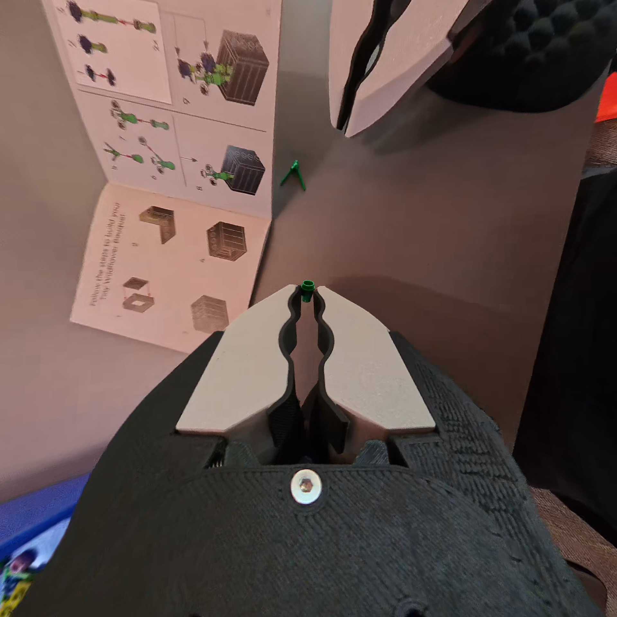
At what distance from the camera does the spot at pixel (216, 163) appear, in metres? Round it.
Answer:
The depth is 0.16 m.
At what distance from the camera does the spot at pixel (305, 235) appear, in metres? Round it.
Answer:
Close to 0.18 m.
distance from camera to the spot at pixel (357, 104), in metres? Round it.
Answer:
0.13 m or so.
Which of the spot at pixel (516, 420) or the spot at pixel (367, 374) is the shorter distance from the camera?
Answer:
The spot at pixel (367, 374) is in front.
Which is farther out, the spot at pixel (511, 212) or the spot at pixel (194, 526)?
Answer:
The spot at pixel (511, 212).
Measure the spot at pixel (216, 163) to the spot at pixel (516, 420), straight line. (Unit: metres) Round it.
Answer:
Approximately 0.25 m.
